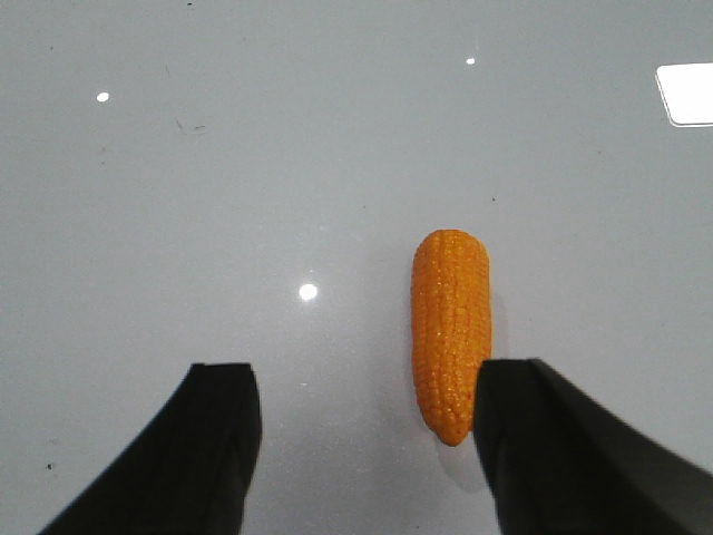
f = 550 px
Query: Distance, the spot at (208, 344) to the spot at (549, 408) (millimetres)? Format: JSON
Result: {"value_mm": 317}
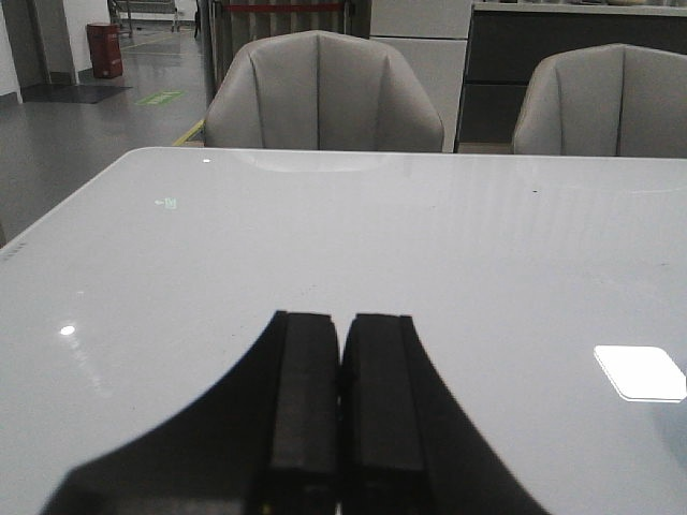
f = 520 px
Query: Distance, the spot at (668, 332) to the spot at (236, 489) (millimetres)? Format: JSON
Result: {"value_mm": 470}
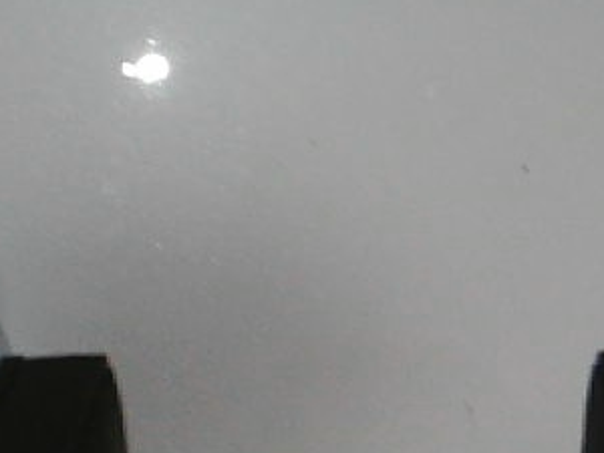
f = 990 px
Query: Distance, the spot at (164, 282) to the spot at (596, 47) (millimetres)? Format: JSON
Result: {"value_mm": 238}
